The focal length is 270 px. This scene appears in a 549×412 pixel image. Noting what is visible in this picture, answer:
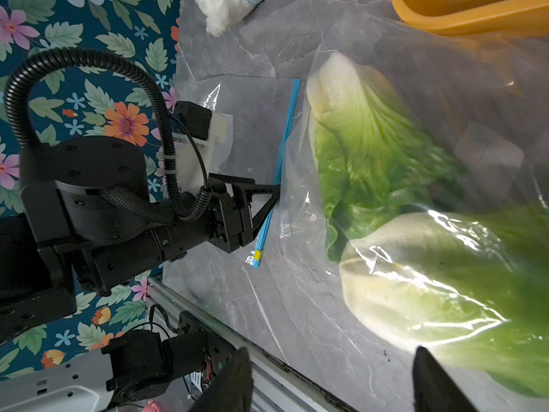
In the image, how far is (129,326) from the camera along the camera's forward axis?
2.577 feet

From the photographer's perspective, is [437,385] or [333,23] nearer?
[437,385]

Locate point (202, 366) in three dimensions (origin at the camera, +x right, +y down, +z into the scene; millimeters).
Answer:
(-122, 268, 510)

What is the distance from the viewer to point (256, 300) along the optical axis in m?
0.43

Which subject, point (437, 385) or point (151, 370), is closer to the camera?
point (437, 385)

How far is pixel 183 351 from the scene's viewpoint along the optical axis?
1.614 feet

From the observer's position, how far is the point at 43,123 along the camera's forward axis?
65.4 centimetres

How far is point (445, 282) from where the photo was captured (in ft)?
0.43

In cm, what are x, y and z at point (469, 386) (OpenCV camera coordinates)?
(16.3, 14.1, 19.6)

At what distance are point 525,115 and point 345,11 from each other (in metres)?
0.23

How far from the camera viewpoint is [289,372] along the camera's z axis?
370 mm

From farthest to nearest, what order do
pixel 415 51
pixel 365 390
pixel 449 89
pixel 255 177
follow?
pixel 255 177, pixel 365 390, pixel 415 51, pixel 449 89

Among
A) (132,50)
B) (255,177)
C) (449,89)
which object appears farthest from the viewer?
(132,50)

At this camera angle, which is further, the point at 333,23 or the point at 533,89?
the point at 333,23

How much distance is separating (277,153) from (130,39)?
21.79 inches

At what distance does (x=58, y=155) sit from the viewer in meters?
0.21

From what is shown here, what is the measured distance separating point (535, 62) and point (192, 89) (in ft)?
2.02

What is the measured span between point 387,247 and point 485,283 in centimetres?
5.5

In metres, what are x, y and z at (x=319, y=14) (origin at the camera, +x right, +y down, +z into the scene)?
(0.061, -0.234, 0.348)

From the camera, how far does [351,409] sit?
290 millimetres

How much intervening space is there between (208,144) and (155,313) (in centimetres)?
57.9

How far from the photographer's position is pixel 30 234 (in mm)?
230

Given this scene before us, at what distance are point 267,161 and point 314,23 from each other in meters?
0.19
